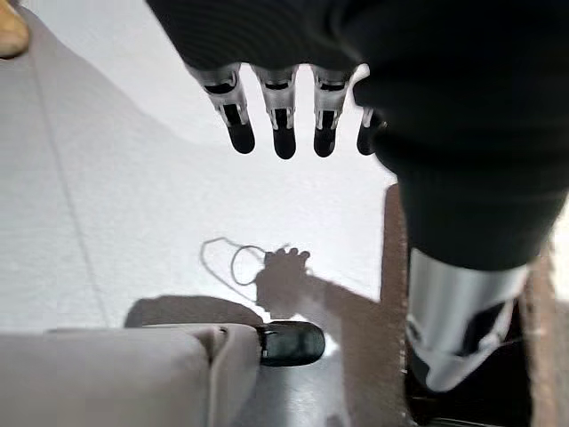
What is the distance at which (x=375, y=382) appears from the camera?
18.92 inches

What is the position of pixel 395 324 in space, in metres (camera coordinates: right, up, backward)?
(0.192, -0.173, -0.510)

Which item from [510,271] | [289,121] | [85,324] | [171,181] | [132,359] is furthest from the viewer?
[171,181]

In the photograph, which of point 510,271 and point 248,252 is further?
point 248,252

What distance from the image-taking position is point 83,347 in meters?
0.139

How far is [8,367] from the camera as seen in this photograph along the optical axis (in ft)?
0.348

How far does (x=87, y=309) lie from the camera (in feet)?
1.526

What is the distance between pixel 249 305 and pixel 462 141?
0.480 meters

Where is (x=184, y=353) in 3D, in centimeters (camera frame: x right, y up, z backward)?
(-6.9, -8.1, -18.1)

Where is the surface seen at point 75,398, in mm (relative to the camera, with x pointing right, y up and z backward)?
(-90, -71, -116)

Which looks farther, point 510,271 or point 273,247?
point 273,247

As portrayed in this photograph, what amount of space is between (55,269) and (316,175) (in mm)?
504

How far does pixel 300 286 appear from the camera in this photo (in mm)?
515

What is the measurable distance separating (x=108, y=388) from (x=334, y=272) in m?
0.432

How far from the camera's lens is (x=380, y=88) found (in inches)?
2.37

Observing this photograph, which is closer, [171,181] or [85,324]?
[85,324]

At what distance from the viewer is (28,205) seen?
50.7 centimetres

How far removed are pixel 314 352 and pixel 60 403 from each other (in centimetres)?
40.5

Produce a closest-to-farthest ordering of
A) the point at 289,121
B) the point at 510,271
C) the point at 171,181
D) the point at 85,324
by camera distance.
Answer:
the point at 510,271
the point at 289,121
the point at 85,324
the point at 171,181

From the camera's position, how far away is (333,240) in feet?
1.790

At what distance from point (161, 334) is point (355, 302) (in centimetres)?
38.9

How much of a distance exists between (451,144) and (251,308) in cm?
47.8

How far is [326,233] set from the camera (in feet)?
1.800
